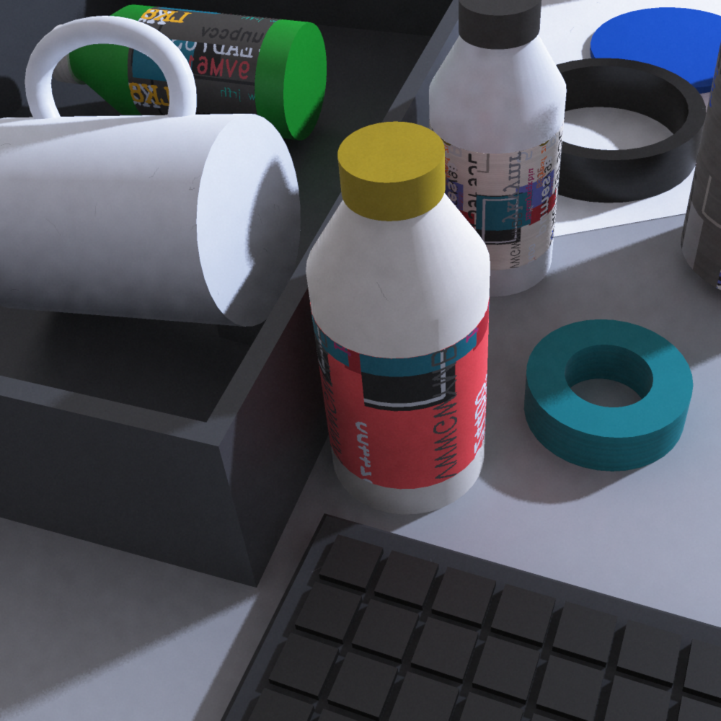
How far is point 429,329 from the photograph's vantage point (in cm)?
28.9

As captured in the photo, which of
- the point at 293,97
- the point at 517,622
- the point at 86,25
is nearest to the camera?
the point at 517,622

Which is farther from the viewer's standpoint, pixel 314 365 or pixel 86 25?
pixel 86 25

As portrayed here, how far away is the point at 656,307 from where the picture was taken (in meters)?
0.417

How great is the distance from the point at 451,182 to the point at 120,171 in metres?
0.129

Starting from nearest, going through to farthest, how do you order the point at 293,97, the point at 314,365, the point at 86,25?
the point at 314,365, the point at 86,25, the point at 293,97

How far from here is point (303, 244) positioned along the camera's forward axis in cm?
45.8

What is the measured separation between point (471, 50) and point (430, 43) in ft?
0.247

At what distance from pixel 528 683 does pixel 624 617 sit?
39 mm

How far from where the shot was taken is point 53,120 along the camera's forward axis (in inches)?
15.19

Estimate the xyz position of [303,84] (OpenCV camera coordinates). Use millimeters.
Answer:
(-29, -138, 495)

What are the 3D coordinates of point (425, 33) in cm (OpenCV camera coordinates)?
(3.8, -19.3, 58.7)

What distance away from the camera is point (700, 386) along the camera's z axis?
38.5cm

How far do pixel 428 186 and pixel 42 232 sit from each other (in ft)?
0.536

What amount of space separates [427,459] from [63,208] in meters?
0.159

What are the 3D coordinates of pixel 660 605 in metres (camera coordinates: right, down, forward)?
(0.097, 0.079, 0.321)

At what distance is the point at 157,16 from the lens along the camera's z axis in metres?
0.497

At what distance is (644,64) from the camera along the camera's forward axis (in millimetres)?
507

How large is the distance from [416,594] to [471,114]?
17.6cm

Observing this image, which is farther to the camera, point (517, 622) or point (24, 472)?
point (24, 472)

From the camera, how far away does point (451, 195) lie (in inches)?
15.75

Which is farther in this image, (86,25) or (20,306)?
(20,306)

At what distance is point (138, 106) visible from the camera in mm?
509
